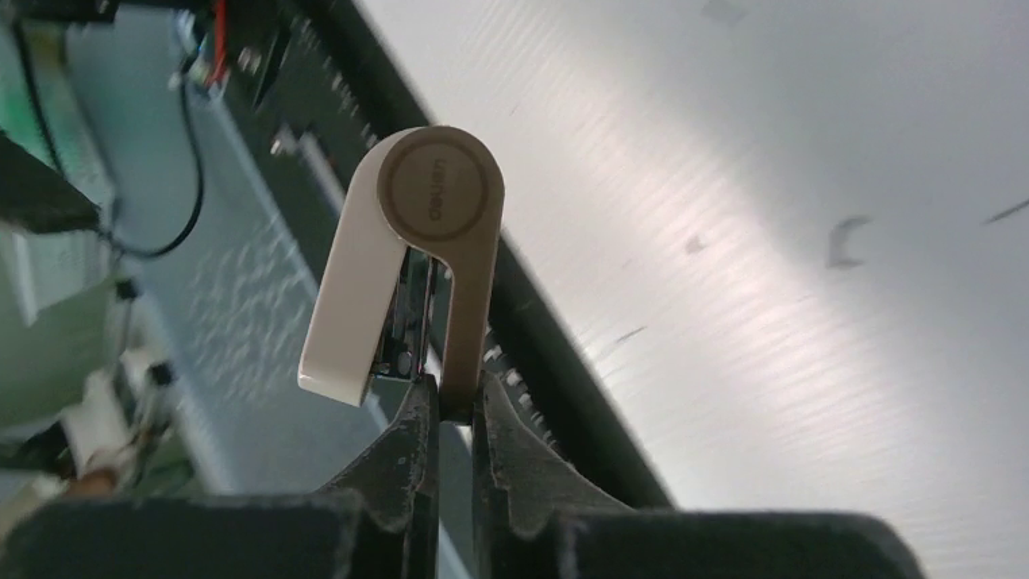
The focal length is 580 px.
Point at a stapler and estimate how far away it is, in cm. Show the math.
Position in the image: (426, 186)
Edge pixels: (388, 376), (422, 127)
Size in pixels = √((422 - 388)² + (376 - 127)²) = 251 px
Actual size ≈ 5.5 cm
Distance from the camera = focal length · actual size / size in pixels = 580 · 5.5 / 251 = 12.7 cm
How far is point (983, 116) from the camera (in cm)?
14.2
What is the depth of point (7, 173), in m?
0.125
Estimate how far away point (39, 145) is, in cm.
64.7
